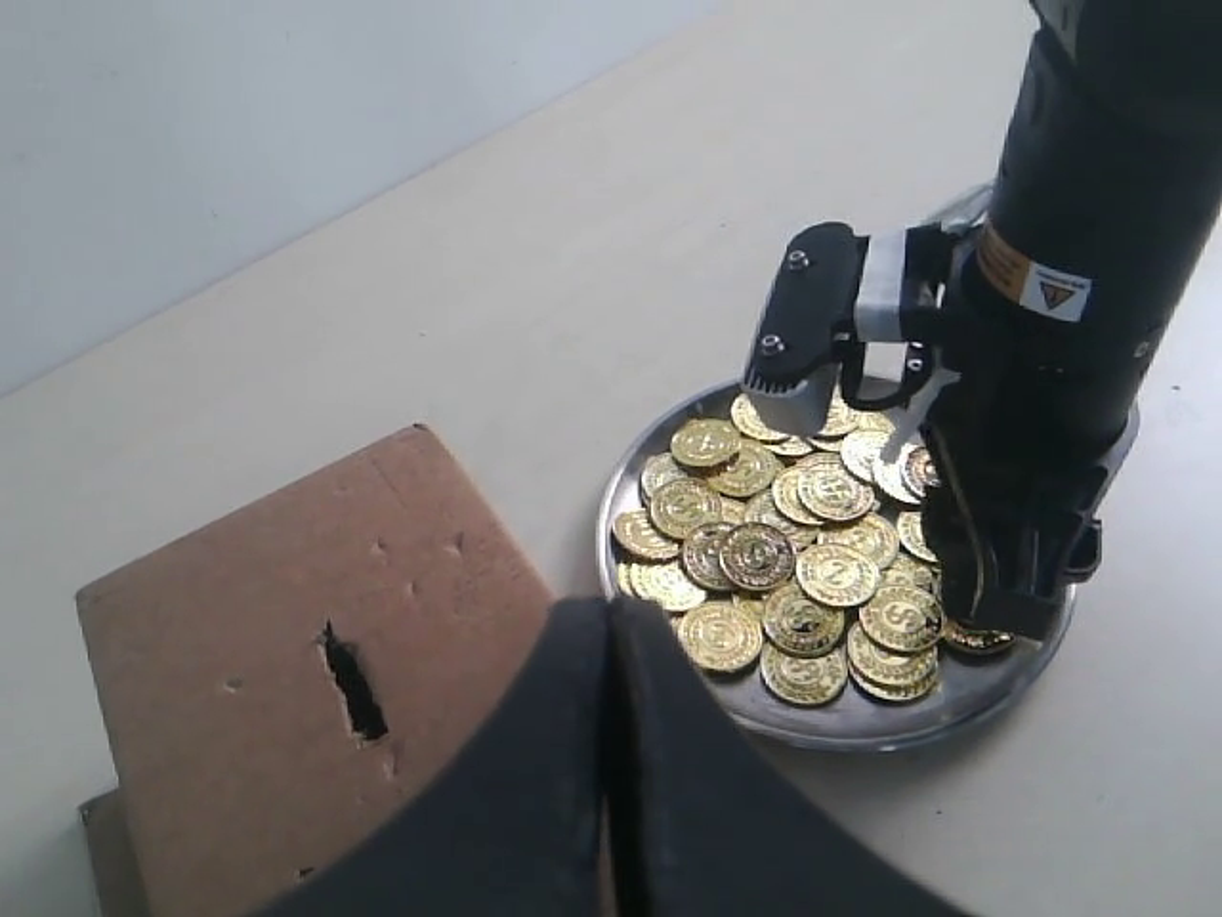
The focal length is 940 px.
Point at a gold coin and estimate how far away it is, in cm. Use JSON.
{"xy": [837, 574], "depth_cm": 41.1}
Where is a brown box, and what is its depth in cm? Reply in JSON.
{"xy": [252, 782], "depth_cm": 26.6}
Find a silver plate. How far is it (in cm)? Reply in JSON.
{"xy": [978, 688], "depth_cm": 37.0}
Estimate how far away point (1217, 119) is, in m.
0.218
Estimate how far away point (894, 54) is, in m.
0.749
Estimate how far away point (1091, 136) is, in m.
0.234
